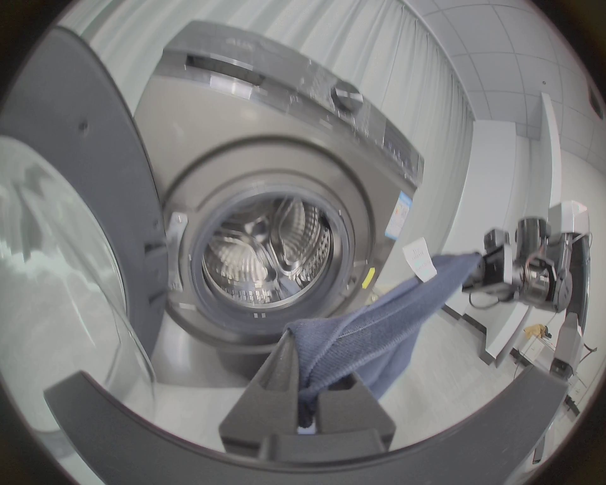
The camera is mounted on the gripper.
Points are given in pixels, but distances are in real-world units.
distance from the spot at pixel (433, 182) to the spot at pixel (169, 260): 187.1 cm
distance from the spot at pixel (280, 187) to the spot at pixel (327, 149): 10.3 cm
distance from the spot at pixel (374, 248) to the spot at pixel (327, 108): 32.1 cm
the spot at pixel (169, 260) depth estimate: 21.7 cm
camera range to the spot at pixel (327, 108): 21.5 cm
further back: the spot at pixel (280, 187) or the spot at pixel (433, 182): the spot at pixel (433, 182)
